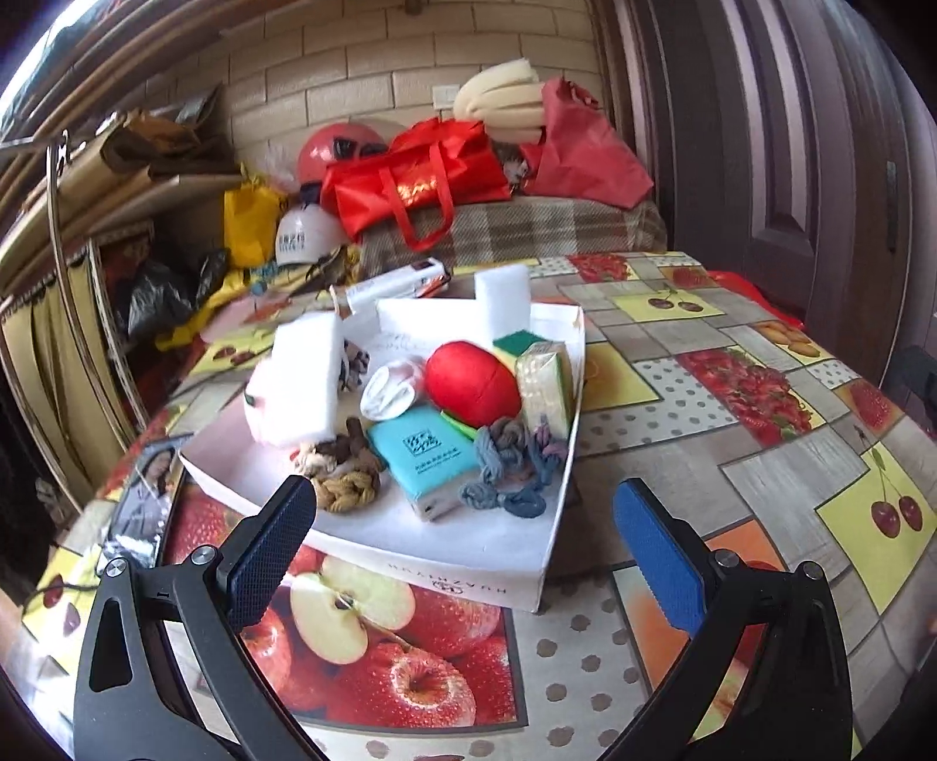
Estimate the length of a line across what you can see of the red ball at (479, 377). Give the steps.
Real span ≈ 4.7 cm
Edges: (450, 415), (496, 357)
Span in the image = √((496 − 450)² + (415 − 357)²) = 74 px
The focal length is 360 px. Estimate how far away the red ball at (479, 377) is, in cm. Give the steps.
Distance from the camera = focal length × real span / span in the image = 360 × 4.7 / 74 = 22.9 cm
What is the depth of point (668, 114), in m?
0.59
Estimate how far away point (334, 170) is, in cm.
66.8
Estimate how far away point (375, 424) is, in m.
0.23
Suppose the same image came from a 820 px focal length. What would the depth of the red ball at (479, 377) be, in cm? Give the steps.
Distance from the camera = focal length × real span / span in the image = 820 × 4.7 / 74 = 52.1 cm
